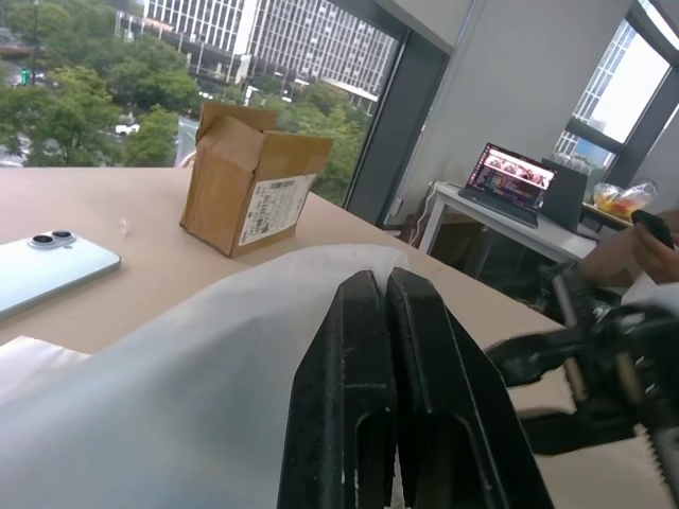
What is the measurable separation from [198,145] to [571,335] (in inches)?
14.86

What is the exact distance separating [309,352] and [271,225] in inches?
16.76

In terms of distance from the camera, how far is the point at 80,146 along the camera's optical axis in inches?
47.42

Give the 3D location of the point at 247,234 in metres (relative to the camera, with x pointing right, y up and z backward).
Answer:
(-0.092, 0.024, -0.448)

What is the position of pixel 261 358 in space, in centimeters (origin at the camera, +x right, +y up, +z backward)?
(-1.6, -2.2, -9.3)

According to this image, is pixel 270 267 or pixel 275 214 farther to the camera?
pixel 275 214

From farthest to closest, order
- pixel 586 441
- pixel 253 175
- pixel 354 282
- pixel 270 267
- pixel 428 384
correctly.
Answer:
pixel 253 175 → pixel 586 441 → pixel 270 267 → pixel 354 282 → pixel 428 384

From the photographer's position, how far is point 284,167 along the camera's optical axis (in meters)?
0.448

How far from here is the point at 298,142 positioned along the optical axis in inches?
17.57

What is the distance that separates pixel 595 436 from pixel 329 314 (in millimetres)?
157

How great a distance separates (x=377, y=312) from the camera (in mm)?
73

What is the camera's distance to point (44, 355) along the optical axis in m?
0.224

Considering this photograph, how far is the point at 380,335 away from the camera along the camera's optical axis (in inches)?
2.68

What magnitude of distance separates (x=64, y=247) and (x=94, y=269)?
0.119ft

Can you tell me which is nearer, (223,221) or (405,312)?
(405,312)

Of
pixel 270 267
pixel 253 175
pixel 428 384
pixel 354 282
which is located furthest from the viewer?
pixel 253 175

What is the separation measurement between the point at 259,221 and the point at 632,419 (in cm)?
37.1

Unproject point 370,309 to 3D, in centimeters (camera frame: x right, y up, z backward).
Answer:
(0.6, -0.9, -7.4)

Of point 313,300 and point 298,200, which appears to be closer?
point 313,300

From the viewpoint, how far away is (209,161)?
42.7 centimetres

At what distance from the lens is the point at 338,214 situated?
72.1 centimetres

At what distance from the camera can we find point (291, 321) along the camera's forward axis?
9.4cm

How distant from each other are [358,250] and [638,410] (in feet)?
0.448
